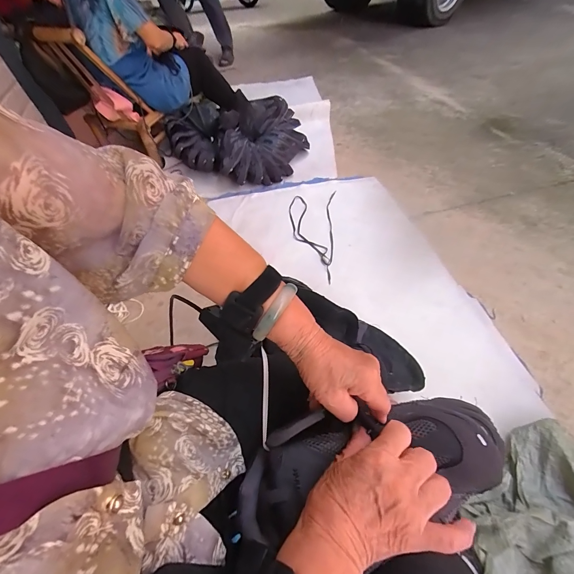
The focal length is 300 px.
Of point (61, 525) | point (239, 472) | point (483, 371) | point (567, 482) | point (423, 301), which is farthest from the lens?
point (423, 301)

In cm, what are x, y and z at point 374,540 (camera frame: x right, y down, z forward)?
(6.6, 19.1, 22.9)

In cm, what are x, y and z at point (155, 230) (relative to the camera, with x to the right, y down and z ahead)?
(-11.1, -4.8, 25.7)

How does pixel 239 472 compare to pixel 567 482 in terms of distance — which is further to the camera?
pixel 567 482

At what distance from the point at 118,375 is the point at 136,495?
0.081 metres

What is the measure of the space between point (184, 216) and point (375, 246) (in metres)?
0.929

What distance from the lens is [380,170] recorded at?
1.405 meters

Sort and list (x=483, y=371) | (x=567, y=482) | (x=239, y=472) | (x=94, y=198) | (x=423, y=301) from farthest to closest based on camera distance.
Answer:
(x=423, y=301)
(x=483, y=371)
(x=567, y=482)
(x=239, y=472)
(x=94, y=198)

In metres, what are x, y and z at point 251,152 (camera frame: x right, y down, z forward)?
(-0.159, -0.604, 1.365)

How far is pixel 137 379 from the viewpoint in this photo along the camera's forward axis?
0.762 ft

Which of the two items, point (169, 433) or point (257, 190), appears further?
point (257, 190)

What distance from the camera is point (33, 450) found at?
15.3 centimetres

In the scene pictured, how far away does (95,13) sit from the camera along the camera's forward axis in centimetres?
115.7

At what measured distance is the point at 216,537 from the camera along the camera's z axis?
243 mm

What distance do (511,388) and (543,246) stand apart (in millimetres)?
647

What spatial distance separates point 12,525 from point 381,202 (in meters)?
1.300

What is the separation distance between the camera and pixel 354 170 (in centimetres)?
145.5

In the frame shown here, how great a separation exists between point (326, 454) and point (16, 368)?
25.7cm

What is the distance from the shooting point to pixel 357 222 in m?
1.180

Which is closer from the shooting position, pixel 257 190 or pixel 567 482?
pixel 567 482

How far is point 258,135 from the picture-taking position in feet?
4.729

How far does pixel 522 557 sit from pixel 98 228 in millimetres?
868

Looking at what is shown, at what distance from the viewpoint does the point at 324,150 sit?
1.572 metres
